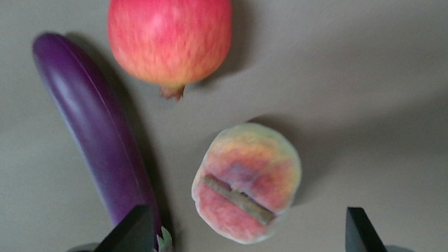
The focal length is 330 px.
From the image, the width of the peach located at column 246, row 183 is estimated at 6 centimetres.
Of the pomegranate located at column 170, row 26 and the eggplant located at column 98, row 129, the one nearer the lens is the pomegranate.
